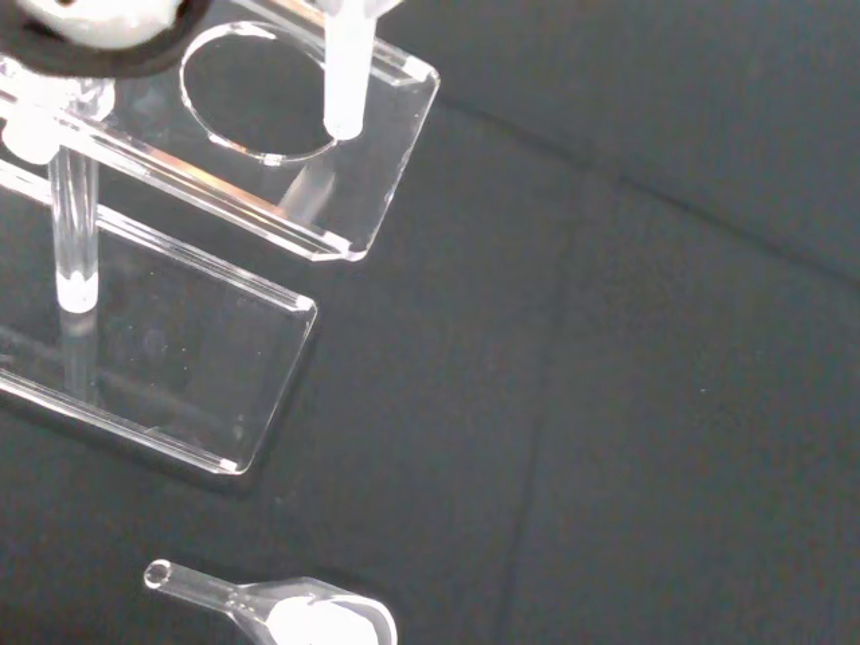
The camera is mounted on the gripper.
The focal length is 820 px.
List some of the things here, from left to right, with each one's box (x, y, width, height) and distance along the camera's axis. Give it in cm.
1. clear acrylic rack: [0, 0, 438, 474], 37.9 cm
2. clear plastic tube: [48, 148, 50, 166], 28.5 cm
3. clear plastic funnel: [144, 560, 254, 85], 35.1 cm

